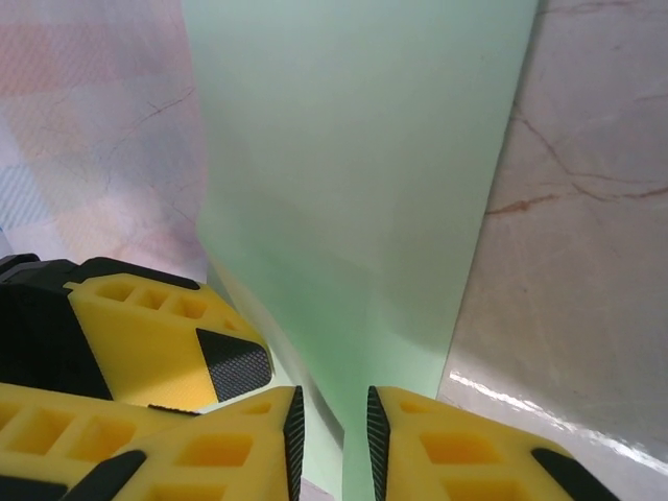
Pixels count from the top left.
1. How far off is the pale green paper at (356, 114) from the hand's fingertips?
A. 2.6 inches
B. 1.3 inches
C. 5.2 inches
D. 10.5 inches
A
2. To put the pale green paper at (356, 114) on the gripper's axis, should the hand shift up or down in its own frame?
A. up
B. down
A
